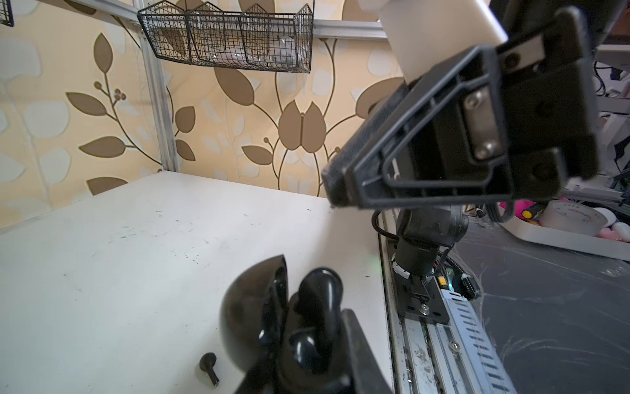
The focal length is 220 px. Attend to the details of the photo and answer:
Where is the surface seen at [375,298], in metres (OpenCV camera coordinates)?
(0.094, 0.148, 0.342)

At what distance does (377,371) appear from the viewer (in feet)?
0.198

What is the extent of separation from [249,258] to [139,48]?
69.3 centimetres

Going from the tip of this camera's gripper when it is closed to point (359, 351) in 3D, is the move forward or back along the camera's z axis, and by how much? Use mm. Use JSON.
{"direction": "back", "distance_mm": 28}

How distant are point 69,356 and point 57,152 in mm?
484

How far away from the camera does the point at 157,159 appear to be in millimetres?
753

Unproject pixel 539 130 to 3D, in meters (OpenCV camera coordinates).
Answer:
(0.096, -0.026, 0.093)

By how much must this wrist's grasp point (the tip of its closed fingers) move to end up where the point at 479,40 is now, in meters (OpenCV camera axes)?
(0.084, -0.125, 0.018)

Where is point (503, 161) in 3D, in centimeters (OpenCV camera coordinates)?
(8.2, -1.4, 9.6)

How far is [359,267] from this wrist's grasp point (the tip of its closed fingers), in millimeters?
326

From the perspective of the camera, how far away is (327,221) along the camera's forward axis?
535 millimetres

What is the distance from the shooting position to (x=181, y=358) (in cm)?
24.5

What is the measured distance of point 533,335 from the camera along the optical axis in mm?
304

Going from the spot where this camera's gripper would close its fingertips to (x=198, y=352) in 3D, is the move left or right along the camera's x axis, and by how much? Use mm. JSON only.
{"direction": "left", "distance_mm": 132}

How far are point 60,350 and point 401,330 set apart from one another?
15.92 inches

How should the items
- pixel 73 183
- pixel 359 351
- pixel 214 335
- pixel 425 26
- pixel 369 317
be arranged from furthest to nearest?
pixel 73 183 → pixel 369 317 → pixel 214 335 → pixel 425 26 → pixel 359 351

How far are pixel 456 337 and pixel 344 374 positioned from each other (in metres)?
0.318

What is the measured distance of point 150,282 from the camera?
333mm

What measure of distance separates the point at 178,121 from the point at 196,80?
152mm

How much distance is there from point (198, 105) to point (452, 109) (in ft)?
2.605

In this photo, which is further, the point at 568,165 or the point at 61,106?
the point at 61,106

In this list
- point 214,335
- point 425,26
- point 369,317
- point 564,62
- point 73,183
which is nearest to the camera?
point 564,62

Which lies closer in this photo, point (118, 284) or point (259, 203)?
point (118, 284)

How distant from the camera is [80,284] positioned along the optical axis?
0.319 m

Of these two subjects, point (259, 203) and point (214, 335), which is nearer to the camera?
point (214, 335)

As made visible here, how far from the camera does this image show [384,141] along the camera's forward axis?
81 mm

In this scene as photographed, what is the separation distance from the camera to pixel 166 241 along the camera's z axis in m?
0.421
